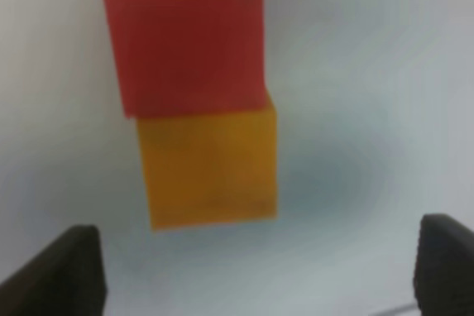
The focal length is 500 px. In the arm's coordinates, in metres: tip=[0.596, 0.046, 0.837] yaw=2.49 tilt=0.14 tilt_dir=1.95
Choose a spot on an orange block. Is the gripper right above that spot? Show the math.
Orange block: at (211, 163)
Going straight down, the gripper lands at: (230, 171)
Error right in the image ≈ -0.005 m
Error up in the image ≈ 0.004 m
Image right, in the arm's axes = (cos(yaw), sin(yaw)) = (cos(2.49), sin(2.49)) = (-0.795, 0.606)
Image up, in the arm's axes = (-sin(yaw), cos(yaw)) = (-0.606, -0.795)
Move = error right × image right + error up × image up = -0.005 × (-0.795, 0.606) + 0.004 × (-0.606, -0.795) = (0.002, -0.006) m
Target = tip + move = (0.596, 0.046) + (0.002, -0.006) = (0.598, 0.040) m
Length of the move = √(0.002² + (-0.006)²) = 0.006 m
Lined up (within 0.02 m)? 0.006 < 0.02, so yes
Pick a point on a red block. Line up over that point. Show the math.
Red block: at (184, 10)
Going straight down, the gripper lands at: (230, 171)
Error right in the image ≈ -0.012 m
Error up in the image ≈ 0.049 m
Image right, in the arm's axes = (cos(yaw), sin(yaw)) = (cos(2.49), sin(2.49)) = (-0.795, 0.606)
Image up, in the arm's axes = (-sin(yaw), cos(yaw)) = (-0.606, -0.795)
Move = error right × image right + error up × image up = -0.012 × (-0.795, 0.606) + 0.049 × (-0.606, -0.795) = (-0.020, -0.046) m
Target = tip + move = (0.596, 0.046) + (-0.020, -0.046) = (0.576, 0.000) m
Length of the move = √((-0.020)² + (-0.046)²) = 0.050 m
Lined up before moving (within 0.02 m)? 0.050 ≥ 0.02, so no
